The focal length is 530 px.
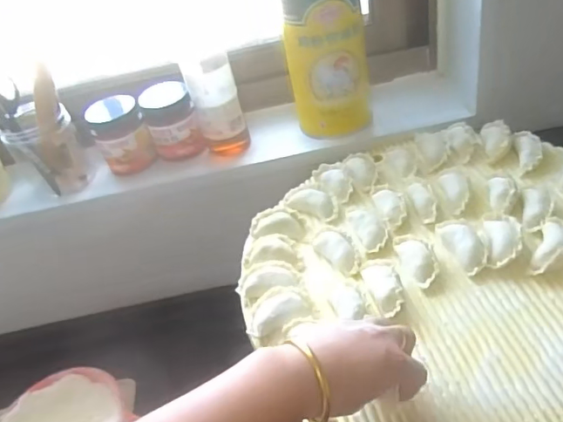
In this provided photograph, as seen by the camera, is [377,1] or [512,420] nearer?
[512,420]

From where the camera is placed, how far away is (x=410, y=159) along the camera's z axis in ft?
2.015

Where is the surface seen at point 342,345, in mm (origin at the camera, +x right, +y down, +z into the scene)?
(41, 89, 345)

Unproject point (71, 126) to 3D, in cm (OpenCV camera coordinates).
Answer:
(-26.6, -10.6, 69.6)

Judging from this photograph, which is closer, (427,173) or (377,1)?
(427,173)

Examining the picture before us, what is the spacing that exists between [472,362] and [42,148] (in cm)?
56.5

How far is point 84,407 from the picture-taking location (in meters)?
0.678

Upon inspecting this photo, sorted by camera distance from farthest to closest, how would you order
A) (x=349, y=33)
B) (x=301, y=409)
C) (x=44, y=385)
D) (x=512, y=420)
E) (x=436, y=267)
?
(x=44, y=385) > (x=349, y=33) > (x=436, y=267) > (x=512, y=420) > (x=301, y=409)

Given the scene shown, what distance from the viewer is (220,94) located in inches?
26.32

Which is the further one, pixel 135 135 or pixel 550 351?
pixel 135 135

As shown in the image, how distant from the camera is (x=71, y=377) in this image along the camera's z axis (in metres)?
0.696

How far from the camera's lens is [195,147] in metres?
0.715

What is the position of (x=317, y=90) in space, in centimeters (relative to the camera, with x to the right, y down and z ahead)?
(4.4, -14.5, 64.3)

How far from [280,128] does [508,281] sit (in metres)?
0.388

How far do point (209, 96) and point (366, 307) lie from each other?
13.51 inches

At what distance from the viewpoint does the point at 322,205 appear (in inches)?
23.26

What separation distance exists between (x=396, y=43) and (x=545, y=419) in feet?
1.765

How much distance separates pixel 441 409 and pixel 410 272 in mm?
139

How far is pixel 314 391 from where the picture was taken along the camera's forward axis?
0.320m

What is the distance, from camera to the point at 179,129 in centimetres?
68.8

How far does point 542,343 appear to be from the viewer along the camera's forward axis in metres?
0.424

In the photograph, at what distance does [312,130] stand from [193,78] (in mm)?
160

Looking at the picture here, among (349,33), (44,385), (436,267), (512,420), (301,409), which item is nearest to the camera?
(301,409)
